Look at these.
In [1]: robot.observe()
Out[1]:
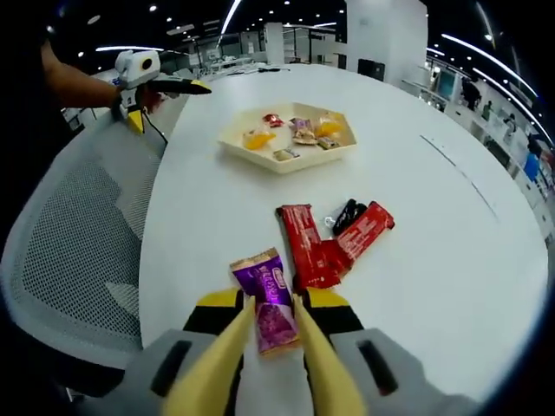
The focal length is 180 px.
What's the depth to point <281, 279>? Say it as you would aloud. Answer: fourteen centimetres
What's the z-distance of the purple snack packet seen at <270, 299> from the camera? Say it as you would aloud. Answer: thirteen centimetres
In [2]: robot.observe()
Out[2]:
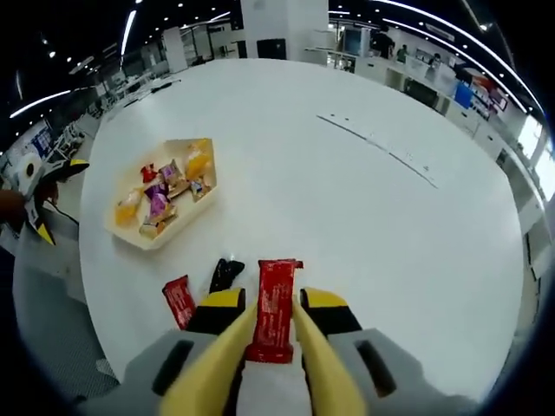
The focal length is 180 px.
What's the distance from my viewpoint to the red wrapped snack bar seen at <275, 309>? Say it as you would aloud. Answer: eleven centimetres
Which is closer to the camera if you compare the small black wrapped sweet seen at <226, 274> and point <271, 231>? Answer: the small black wrapped sweet seen at <226, 274>
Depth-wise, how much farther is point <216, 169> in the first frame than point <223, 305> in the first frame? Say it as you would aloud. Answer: seventeen centimetres
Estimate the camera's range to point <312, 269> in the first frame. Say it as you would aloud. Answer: fourteen centimetres
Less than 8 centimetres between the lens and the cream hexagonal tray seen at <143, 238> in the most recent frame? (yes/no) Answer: no
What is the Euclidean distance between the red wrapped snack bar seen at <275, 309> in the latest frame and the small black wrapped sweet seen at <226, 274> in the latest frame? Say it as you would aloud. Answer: seven centimetres
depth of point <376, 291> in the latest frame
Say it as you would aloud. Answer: sixteen centimetres
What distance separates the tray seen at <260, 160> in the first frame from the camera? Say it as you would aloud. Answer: twenty-two centimetres
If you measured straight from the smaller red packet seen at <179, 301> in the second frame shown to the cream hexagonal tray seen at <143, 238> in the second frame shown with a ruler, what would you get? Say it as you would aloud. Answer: eleven centimetres
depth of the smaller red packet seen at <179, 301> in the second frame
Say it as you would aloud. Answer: fifteen centimetres
